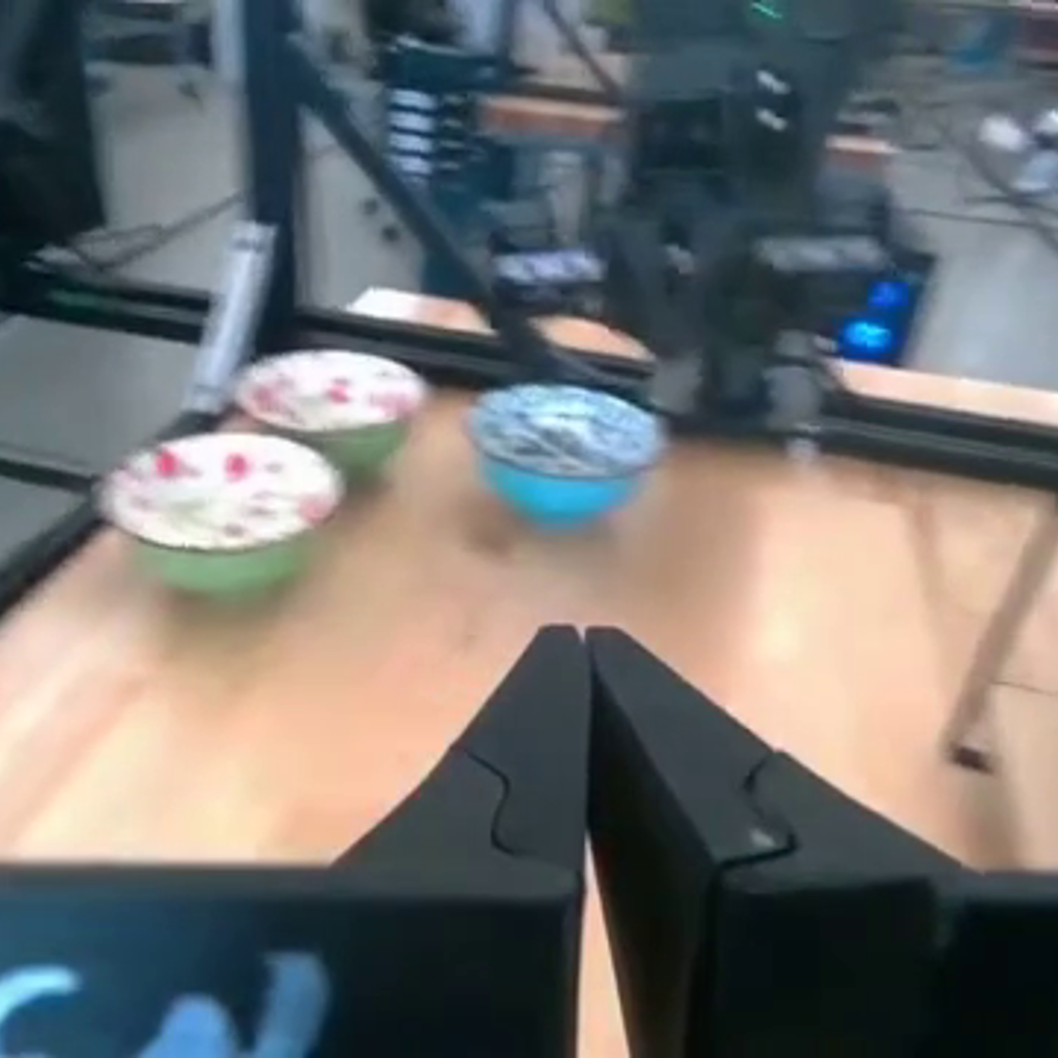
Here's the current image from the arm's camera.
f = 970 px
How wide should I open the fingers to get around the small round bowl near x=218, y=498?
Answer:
12.8cm.
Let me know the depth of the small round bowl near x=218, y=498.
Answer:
59.8cm.
